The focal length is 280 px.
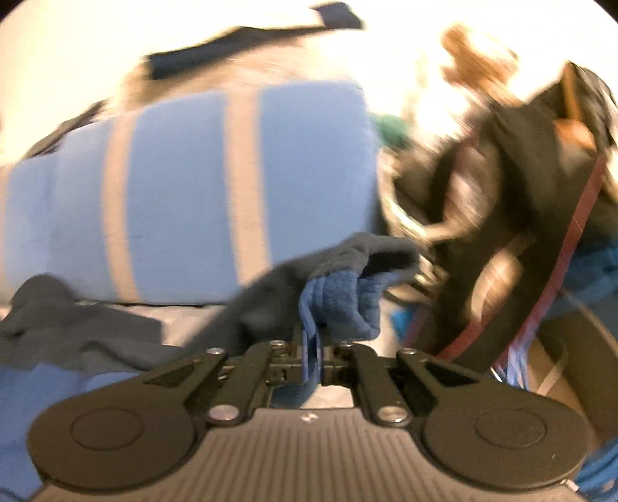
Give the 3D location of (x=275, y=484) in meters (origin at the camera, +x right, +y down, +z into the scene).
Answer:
(-0.005, 0.038, 0.038)

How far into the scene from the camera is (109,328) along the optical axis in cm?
32.1

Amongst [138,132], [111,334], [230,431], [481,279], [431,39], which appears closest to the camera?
[230,431]

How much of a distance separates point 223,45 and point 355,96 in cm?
26.1

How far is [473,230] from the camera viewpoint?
30.6 centimetres

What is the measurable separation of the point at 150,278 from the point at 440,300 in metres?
0.406

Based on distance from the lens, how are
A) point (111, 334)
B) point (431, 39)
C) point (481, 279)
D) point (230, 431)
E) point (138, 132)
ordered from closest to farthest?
1. point (230, 431)
2. point (481, 279)
3. point (111, 334)
4. point (138, 132)
5. point (431, 39)

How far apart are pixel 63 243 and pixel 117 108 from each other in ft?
0.993

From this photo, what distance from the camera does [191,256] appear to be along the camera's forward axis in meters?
0.394

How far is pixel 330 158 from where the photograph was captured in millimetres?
379

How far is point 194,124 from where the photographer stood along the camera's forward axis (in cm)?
37.0

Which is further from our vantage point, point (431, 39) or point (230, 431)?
point (431, 39)

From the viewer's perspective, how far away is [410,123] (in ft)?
1.243

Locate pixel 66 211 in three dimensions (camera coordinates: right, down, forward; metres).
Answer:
(-0.427, -0.087, 0.373)

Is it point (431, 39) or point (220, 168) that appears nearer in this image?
point (220, 168)

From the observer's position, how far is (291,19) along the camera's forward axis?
0.380m

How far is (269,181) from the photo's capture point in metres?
0.379

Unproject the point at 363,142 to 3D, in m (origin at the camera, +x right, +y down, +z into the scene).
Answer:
(0.081, -0.169, 0.382)

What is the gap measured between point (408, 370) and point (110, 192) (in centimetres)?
47.3

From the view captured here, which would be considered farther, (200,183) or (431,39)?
(431,39)

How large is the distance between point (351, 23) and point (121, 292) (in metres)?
0.648

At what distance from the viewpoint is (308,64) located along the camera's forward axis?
17.51 inches

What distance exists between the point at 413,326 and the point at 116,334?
0.386 m
